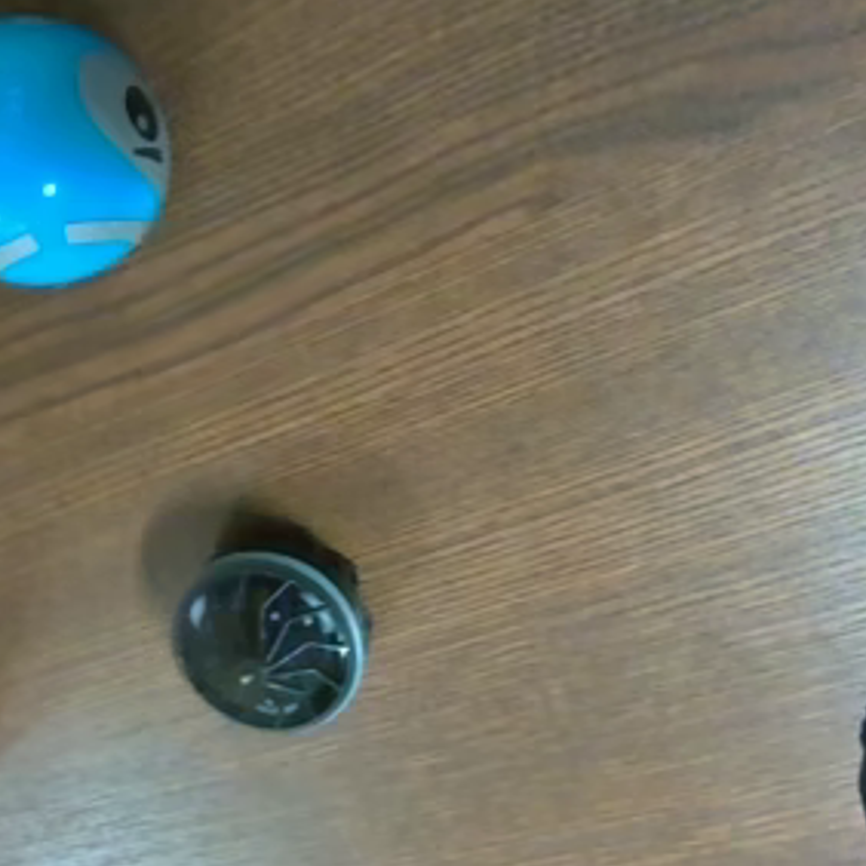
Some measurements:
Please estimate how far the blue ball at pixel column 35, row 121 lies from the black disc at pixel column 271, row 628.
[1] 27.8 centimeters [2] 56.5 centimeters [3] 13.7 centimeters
3
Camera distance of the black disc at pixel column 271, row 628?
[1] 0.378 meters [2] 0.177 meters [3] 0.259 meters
3
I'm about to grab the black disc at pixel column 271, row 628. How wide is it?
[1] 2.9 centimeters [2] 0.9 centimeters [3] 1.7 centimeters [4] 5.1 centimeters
4
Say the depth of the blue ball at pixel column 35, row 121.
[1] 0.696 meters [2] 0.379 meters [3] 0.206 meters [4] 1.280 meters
3
